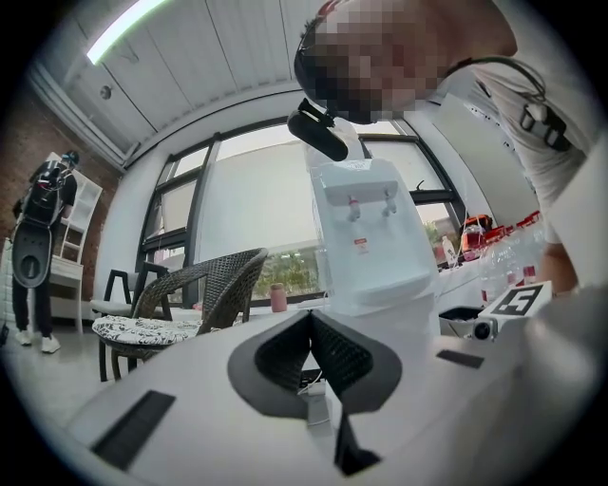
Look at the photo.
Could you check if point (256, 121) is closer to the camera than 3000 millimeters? Yes.
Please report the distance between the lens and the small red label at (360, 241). 372 millimeters.
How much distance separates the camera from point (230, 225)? 1161 millimeters.
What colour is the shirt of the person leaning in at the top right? White
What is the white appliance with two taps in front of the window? A water dispenser
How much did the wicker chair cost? Can't tell from the photo
